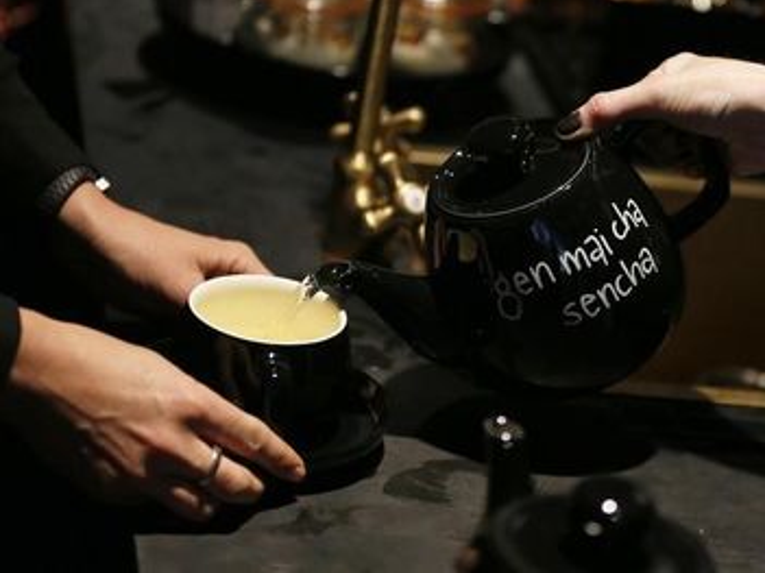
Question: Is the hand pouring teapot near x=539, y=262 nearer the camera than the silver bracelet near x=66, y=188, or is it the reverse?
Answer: The hand pouring teapot.

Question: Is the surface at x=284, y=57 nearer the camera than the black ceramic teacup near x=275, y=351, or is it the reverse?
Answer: The black ceramic teacup near x=275, y=351.

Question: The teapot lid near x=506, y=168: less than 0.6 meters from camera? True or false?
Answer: False.

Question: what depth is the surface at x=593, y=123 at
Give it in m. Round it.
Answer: 1.33 meters.

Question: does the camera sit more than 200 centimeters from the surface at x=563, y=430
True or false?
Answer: False.

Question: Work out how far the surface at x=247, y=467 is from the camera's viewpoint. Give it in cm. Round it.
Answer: 121 centimeters.

